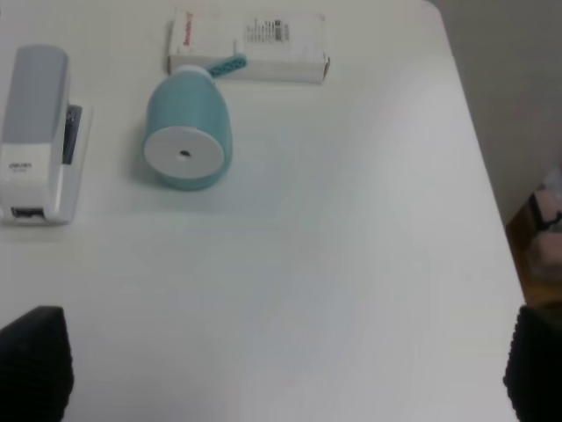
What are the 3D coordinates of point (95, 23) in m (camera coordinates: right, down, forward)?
(-0.196, -0.196, 0.563)

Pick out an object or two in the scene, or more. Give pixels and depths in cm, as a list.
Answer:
- white box (250,44): 52.0 cm
- pencil sharpener (186,133): 38.0 cm
- stapler (37,133): 39.1 cm
- table (351,247): 43.5 cm

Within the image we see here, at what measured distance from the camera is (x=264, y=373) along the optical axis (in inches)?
14.56

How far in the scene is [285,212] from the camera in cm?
44.9

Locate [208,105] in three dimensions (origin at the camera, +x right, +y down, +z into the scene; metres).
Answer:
(-0.055, -0.079, 0.397)

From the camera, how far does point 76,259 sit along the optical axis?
1.335 feet

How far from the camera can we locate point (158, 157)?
1.322ft

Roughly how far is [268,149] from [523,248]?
2.866 ft

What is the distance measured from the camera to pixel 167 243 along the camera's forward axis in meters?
0.422

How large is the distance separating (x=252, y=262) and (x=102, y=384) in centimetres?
13.6

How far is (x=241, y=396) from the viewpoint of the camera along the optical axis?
36.0cm

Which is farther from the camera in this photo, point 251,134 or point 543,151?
point 543,151

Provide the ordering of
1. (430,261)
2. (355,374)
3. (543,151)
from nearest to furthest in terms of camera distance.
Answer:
(355,374)
(430,261)
(543,151)

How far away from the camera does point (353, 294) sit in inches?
16.17

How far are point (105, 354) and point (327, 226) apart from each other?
195 mm

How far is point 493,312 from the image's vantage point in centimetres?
41.2

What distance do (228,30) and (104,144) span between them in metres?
0.168

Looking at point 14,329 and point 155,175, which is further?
point 155,175
